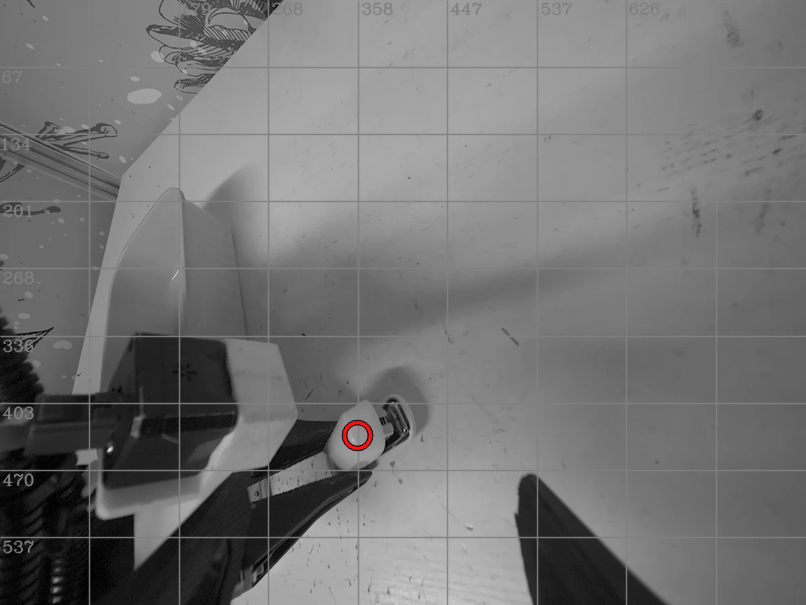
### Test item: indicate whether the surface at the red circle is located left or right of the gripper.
left

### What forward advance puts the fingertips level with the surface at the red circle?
6.6 cm

